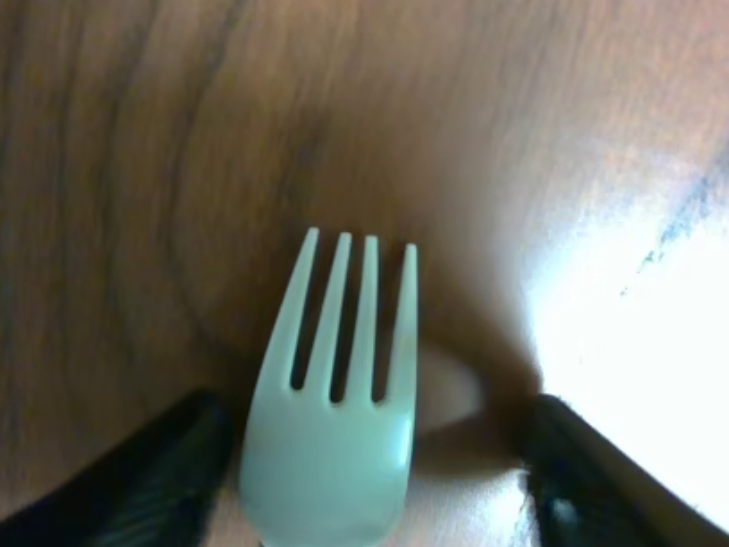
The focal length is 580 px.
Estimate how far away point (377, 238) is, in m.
0.089
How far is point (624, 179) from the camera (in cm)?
8.6
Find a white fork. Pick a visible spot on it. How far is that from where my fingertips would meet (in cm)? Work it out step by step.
Where the fingertips would meet: pixel (370, 439), depth ≈ 9.5 cm
White fork: pixel (327, 451), depth ≈ 8.4 cm
Forward = object depth - fingertip depth = 8.4 - 9.5 = -1.1 cm
Right of the fingertips ≈ -0.6 cm
Down from the fingertips ≈ -0.2 cm
Total distance = √(forward² + right² + down²) = √((-1.1)² + (-0.6)² + (-0.2)²) = 1.3 cm
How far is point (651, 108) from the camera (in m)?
0.084
